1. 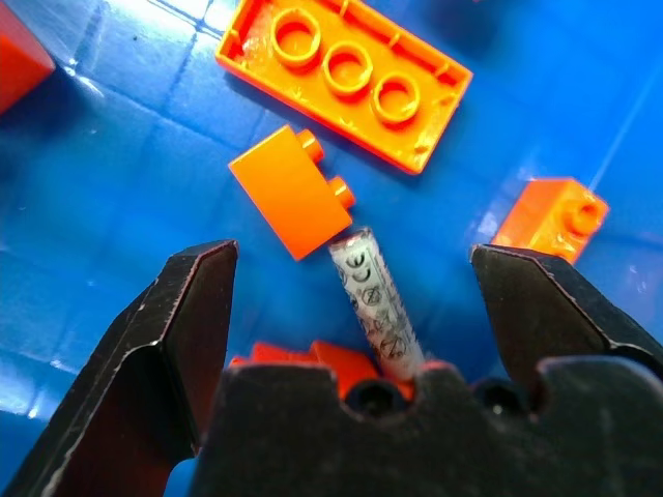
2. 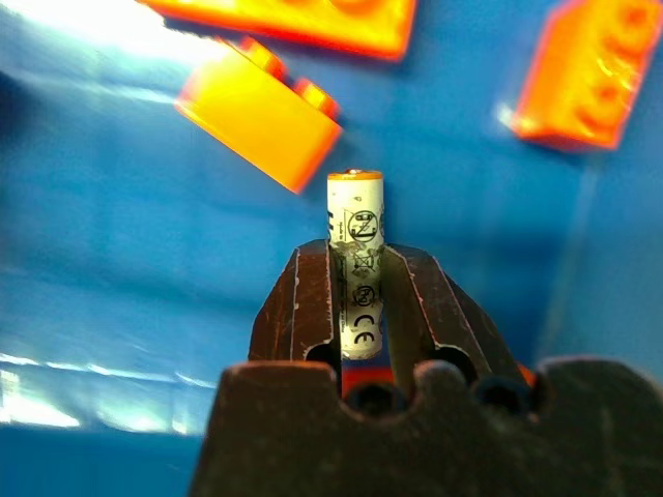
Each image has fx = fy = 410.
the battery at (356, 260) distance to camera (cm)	11
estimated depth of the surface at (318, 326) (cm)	7
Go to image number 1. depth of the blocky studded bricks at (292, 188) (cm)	11
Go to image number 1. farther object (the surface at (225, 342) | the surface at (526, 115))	surface at (526, 115)
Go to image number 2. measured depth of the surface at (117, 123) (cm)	11
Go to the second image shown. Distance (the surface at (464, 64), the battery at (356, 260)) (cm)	6
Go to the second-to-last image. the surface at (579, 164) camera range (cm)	13
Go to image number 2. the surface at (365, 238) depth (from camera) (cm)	11
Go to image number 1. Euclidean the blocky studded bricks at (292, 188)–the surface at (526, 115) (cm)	8
